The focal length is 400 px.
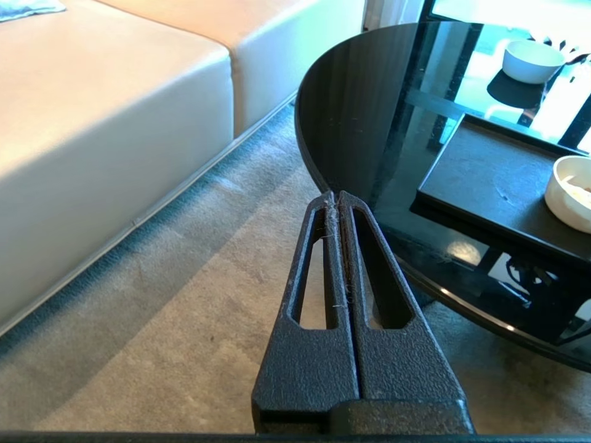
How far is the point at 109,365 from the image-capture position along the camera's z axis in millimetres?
814

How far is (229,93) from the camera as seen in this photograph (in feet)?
3.368

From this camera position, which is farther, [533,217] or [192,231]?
[192,231]

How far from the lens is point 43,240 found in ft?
2.270

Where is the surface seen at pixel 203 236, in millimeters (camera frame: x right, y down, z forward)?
(-242, 41, 1076)

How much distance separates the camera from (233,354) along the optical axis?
2.775ft

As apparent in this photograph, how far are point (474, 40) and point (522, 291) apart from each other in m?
0.749

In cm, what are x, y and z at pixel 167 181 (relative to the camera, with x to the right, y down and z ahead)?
(-29.6, -9.2, 94.1)

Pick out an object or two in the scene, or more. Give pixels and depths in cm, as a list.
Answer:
- glossy black table (352,105): 71.5 cm

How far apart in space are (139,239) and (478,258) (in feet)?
2.795

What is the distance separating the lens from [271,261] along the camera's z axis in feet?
3.362

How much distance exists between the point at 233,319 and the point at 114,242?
305mm

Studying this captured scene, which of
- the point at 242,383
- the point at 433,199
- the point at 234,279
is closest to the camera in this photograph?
the point at 433,199

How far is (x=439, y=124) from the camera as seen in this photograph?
2.281 feet

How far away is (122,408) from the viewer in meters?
0.758

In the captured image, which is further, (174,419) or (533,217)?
(174,419)

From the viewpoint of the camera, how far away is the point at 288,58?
120.9cm

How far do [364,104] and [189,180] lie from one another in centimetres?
51.4
